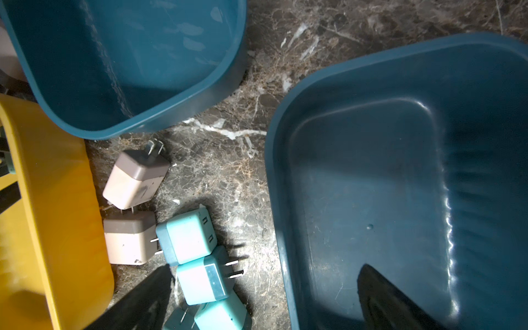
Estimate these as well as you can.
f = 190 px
**Does a leftward nudge carry the yellow tray located at 55,271 away from the centre or toward the centre of the image?**
away from the centre

**The yellow tray located at 55,271 gets reached by a sideways scan starting at the image centre if the scan goes which way, right or left?**
left

